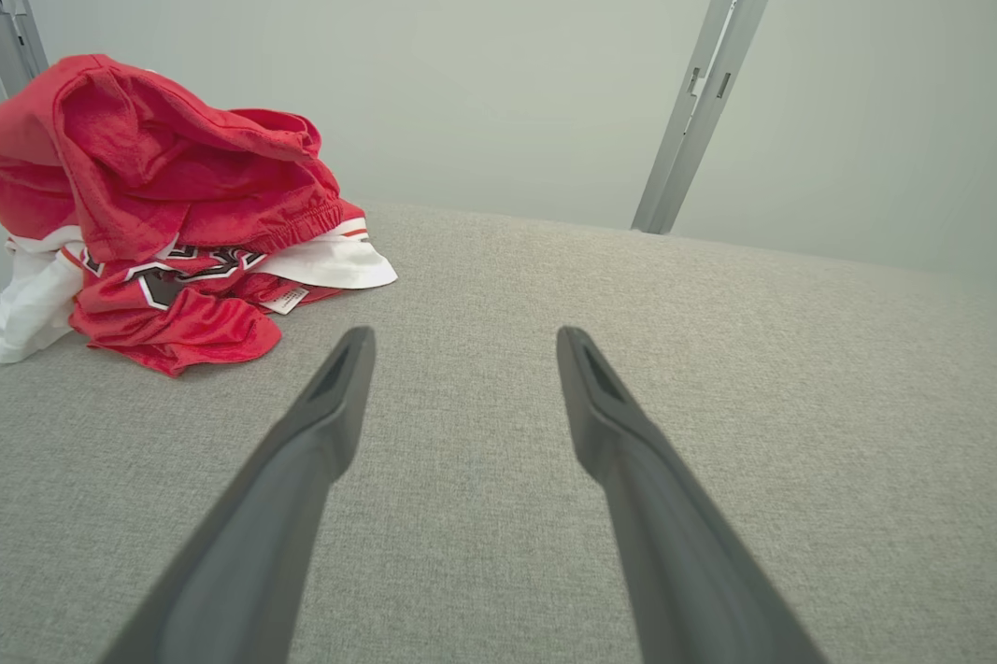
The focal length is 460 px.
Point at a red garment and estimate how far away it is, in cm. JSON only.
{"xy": [104, 154], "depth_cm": 21.5}
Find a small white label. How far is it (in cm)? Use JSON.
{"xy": [283, 303], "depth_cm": 31.4}
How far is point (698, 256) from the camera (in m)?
0.46
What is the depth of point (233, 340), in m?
0.28
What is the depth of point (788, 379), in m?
0.31
